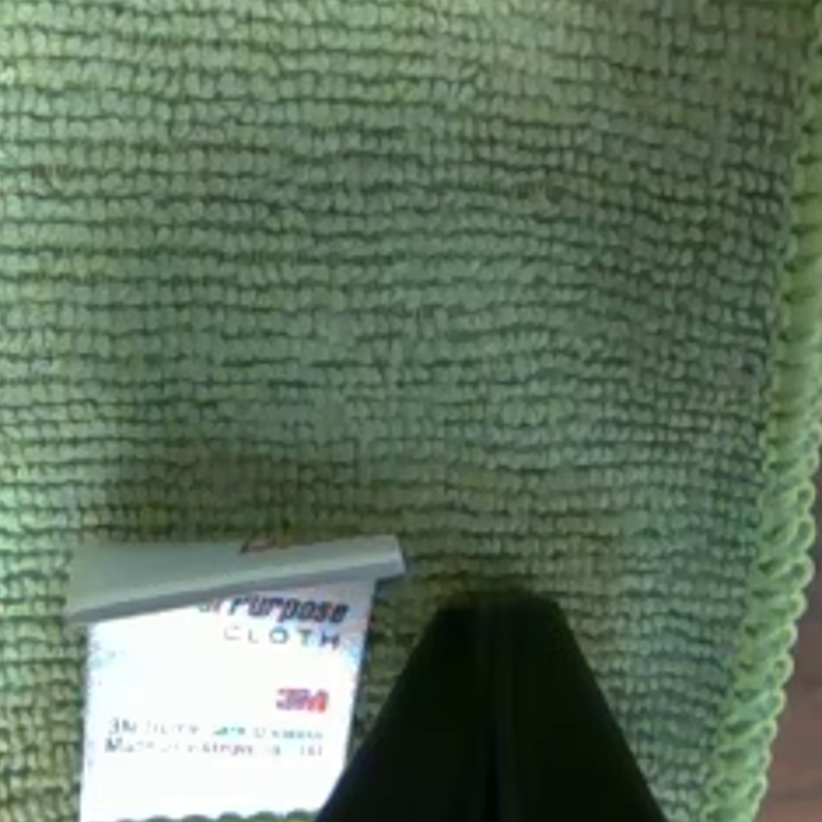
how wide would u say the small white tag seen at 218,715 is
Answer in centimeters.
2.1 centimeters
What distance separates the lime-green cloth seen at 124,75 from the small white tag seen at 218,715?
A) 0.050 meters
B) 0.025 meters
A
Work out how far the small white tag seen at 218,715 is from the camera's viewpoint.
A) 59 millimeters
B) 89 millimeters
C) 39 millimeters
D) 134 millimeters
B
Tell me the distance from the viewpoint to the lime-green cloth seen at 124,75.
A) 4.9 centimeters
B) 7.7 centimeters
B
